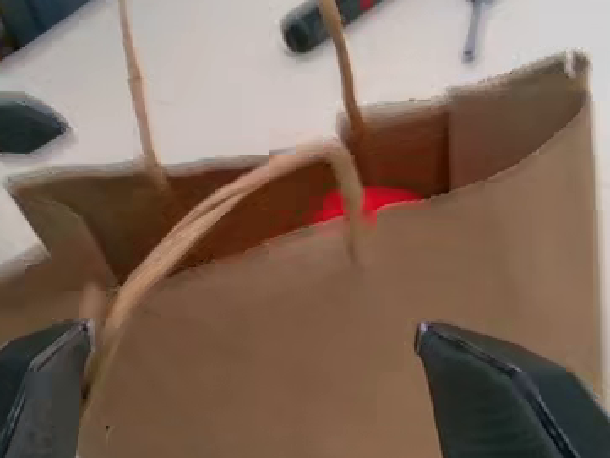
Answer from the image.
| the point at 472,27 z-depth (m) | 0.520 |
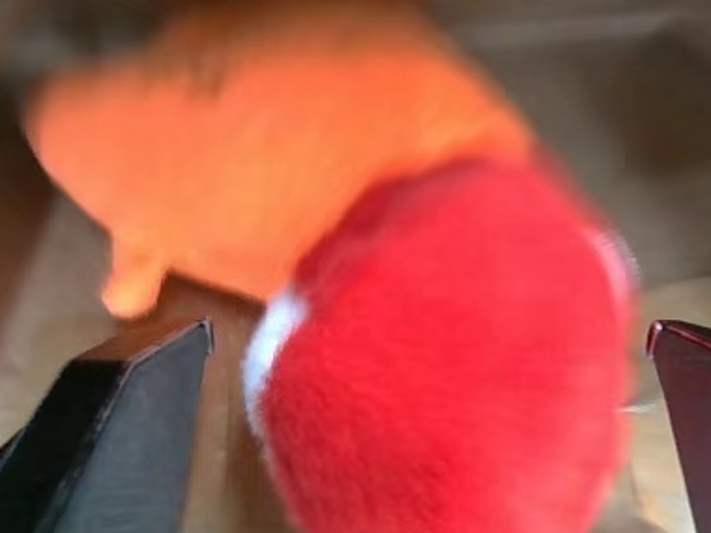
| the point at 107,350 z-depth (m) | 0.082 |
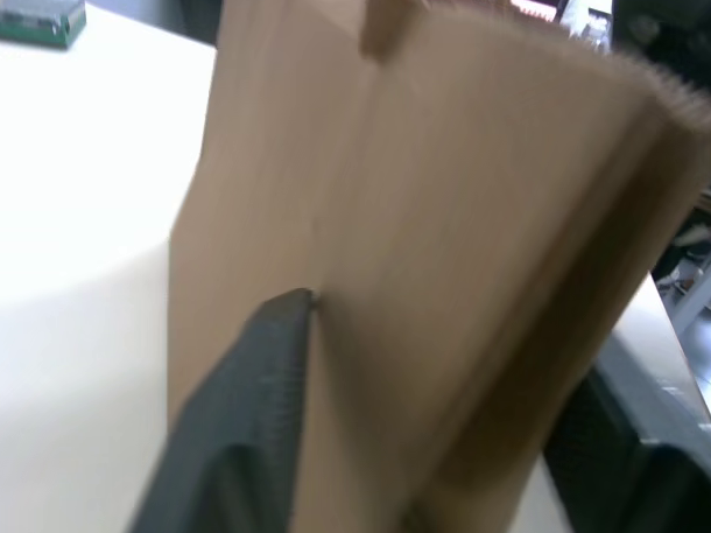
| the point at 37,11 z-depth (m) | 0.460 |
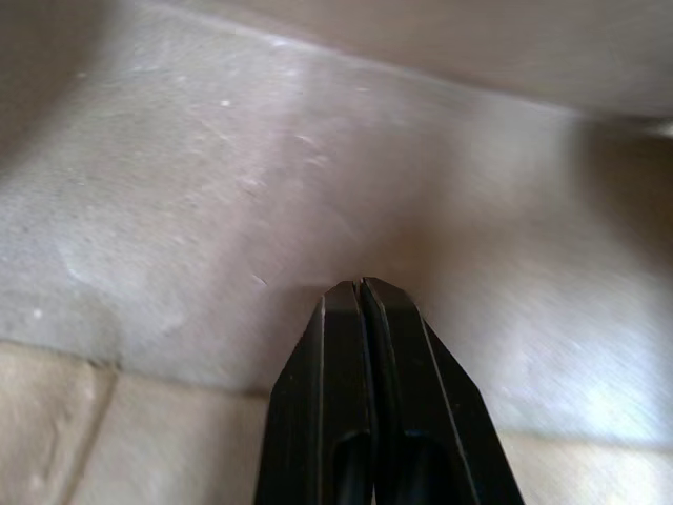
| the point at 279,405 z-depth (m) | 0.061 |
